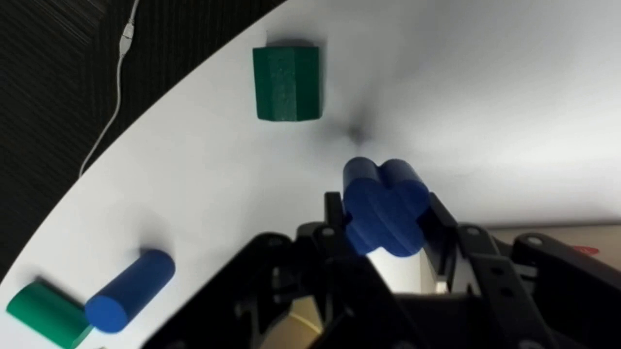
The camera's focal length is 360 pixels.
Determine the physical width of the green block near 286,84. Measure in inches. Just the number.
1.4
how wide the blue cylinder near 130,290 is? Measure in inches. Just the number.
1.1
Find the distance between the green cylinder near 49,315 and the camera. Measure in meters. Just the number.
0.289
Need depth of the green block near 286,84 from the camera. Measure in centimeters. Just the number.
18.4
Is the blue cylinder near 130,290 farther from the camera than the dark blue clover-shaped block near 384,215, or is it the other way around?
blue cylinder
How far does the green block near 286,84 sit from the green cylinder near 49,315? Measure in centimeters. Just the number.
27.7
